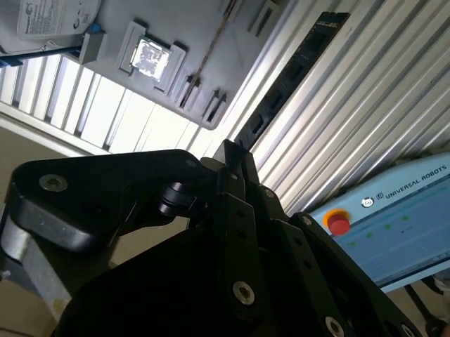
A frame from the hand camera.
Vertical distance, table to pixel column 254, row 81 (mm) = 0
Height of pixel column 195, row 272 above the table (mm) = 292
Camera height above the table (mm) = 342
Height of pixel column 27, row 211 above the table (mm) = 291
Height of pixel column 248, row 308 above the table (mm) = 305
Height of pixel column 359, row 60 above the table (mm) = 0
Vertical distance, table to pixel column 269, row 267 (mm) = 283
